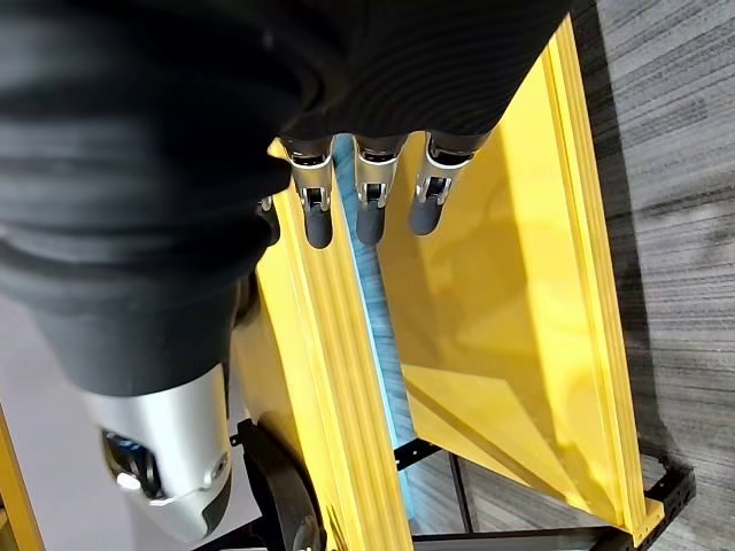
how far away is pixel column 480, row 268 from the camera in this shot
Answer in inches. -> approximately 19.6 in
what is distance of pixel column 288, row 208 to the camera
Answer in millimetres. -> approximately 222 mm
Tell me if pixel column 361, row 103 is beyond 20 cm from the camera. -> no
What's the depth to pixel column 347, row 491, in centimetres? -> approximately 24.6 cm
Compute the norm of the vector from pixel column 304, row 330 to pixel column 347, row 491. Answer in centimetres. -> approximately 11.4 cm
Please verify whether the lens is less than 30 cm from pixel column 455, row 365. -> no
